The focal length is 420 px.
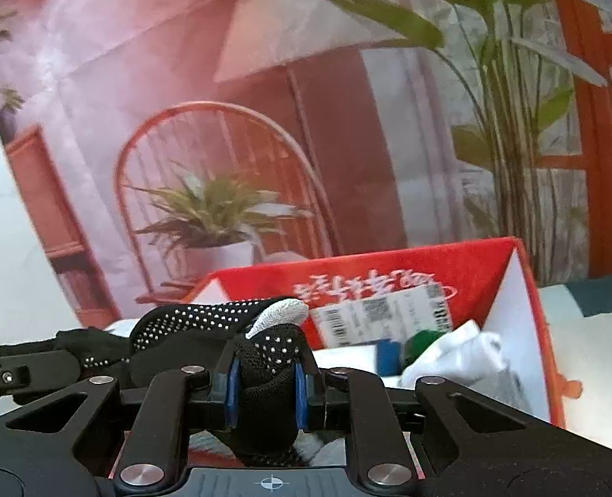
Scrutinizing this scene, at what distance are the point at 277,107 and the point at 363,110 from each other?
0.433 ft

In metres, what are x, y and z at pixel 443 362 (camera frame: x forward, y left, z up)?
(0.269, -0.095, -0.077)

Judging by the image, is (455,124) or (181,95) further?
(181,95)

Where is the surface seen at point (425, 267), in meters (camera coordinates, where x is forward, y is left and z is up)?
(0.369, -0.108, -0.017)

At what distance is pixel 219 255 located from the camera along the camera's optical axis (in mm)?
786

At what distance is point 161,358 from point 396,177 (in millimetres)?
534

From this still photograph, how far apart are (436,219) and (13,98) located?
0.95 m

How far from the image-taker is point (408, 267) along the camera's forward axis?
374 millimetres

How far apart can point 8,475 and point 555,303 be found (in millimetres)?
534

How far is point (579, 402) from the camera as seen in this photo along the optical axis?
0.30m

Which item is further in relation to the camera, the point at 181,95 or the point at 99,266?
the point at 99,266

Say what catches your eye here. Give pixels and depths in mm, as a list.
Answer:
- barcoded shipping label [377,316]: 403 mm

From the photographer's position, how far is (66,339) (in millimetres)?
190

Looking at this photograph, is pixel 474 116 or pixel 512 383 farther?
pixel 474 116

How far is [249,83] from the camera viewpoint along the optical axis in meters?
0.61

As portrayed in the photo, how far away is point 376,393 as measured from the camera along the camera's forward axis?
0.280 feet

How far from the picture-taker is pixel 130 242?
846 mm

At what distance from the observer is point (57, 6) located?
634mm
